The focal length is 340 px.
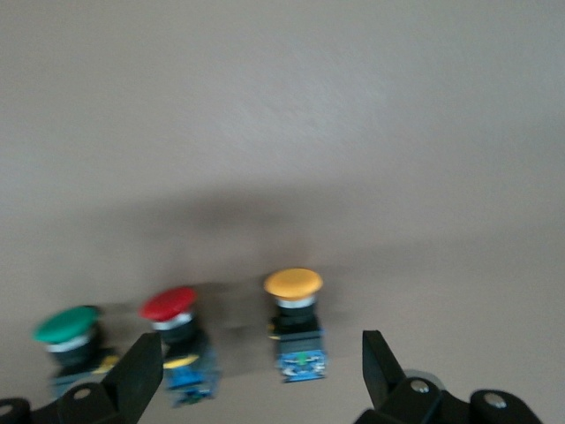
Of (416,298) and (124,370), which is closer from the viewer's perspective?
(124,370)

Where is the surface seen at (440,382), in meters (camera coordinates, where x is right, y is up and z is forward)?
(0.137, -0.148, 0.296)

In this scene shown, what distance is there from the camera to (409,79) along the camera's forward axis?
25.3 centimetres

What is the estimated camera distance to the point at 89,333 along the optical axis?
0.821ft

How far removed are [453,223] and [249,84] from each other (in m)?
0.193

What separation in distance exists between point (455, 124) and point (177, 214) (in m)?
0.224

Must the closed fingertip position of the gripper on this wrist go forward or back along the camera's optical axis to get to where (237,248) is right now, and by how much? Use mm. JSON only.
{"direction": "forward", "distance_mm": 102}

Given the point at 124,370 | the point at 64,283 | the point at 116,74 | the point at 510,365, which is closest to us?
the point at 124,370

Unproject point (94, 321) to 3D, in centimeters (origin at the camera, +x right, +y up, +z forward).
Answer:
(-14.4, -8.2, 25.6)

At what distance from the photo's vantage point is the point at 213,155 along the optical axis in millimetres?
253

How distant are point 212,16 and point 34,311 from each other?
25.9 cm

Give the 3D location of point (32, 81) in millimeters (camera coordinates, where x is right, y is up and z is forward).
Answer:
(-176, 92, 237)

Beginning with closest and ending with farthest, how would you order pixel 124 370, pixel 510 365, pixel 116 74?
pixel 124 370 < pixel 116 74 < pixel 510 365

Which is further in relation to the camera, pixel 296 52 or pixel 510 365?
pixel 510 365

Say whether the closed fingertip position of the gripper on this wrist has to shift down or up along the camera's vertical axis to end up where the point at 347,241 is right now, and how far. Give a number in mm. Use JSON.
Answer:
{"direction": "up", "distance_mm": 37}

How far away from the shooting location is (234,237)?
26.5 centimetres

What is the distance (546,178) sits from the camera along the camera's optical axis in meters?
0.272

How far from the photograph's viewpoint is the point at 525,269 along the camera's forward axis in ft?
0.932

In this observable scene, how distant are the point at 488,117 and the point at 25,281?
14.87 inches

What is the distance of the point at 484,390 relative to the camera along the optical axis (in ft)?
0.328

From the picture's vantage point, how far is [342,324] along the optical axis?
0.282 m

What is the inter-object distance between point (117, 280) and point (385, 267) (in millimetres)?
211

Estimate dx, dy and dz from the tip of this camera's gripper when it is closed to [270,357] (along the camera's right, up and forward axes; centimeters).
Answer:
(-0.1, -6.0, 11.9)

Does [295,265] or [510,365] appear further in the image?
[510,365]

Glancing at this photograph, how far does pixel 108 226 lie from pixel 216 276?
90 millimetres

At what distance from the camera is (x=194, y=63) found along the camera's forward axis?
24.2cm

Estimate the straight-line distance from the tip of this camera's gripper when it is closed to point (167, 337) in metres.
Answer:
0.113
